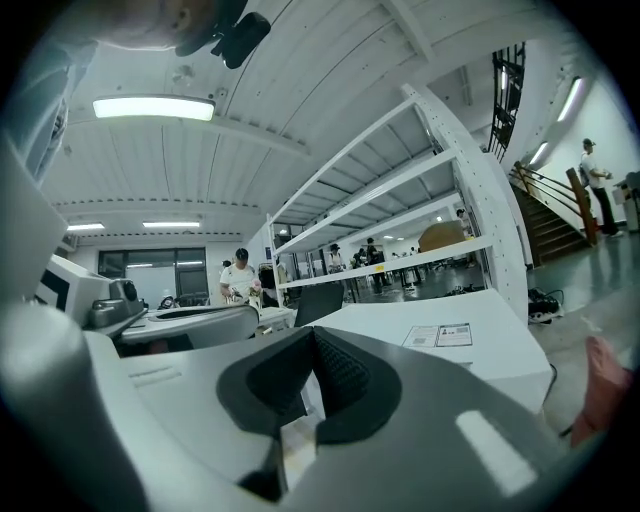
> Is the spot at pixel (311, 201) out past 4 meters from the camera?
no
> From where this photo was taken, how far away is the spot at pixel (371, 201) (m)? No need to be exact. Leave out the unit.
0.9
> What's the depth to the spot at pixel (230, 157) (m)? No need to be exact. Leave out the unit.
1.8
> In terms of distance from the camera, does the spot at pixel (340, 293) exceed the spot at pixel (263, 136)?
no
